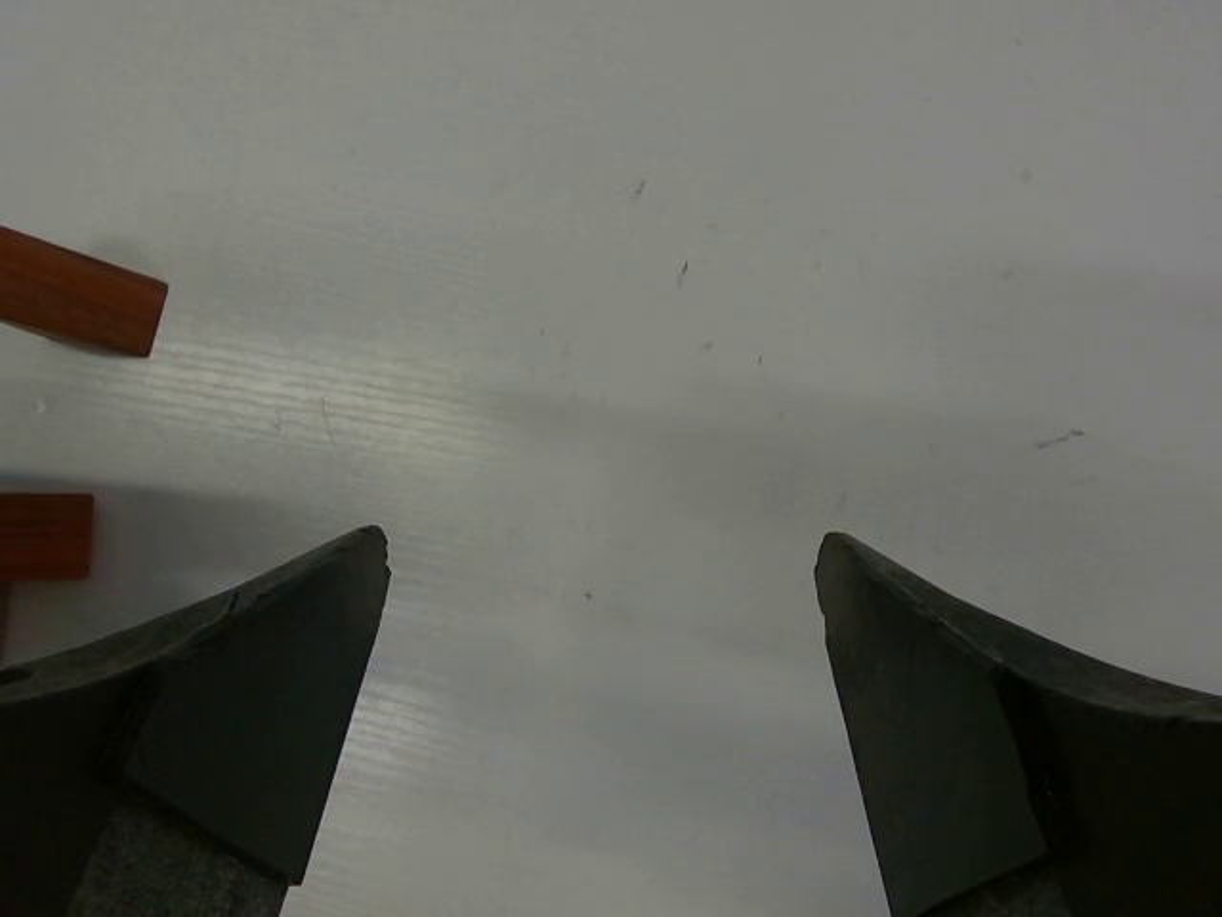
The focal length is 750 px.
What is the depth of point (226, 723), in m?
0.092
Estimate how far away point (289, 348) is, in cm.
27.6
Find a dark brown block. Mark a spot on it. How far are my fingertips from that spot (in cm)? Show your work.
Where the fingertips would meet: at (599, 547), depth ≈ 14.9 cm
Dark brown block: at (58, 291), depth ≈ 25.6 cm
Forward = object depth − fingertip depth = 25.6 − 14.9 = 10.7 cm
Right of the fingertips ≈ -19.1 cm
Down from the fingertips ≈ -7.5 cm
Total distance = √(forward² + right² + down²) = √(10.7² + (-19.1)² + (-7.5)²) = 23.1 cm
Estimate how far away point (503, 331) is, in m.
0.276
